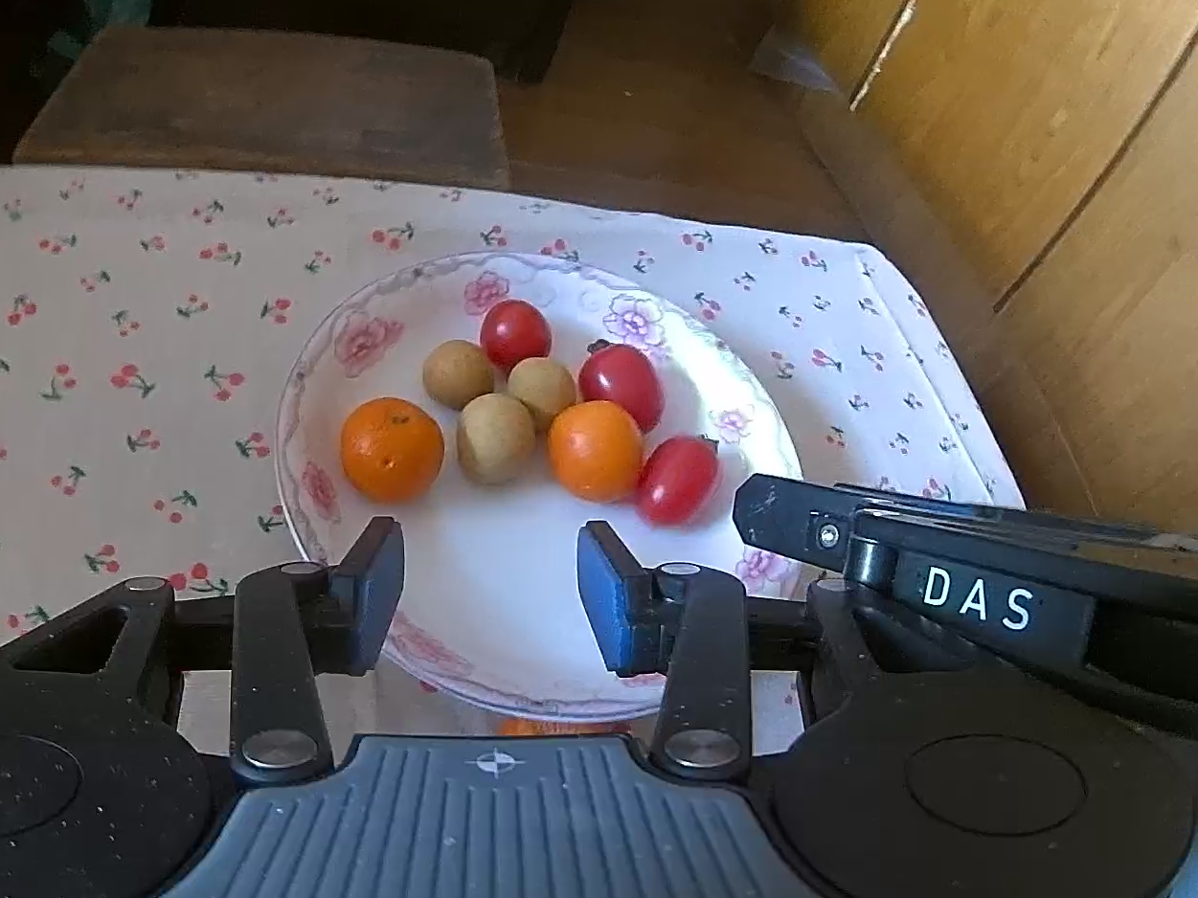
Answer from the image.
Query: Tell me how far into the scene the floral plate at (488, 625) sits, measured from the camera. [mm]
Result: About 219mm from the camera.
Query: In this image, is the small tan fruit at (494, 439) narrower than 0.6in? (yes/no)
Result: no
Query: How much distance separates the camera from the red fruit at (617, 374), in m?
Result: That's 0.267m.
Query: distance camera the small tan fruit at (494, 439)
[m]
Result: It's about 0.240m away.
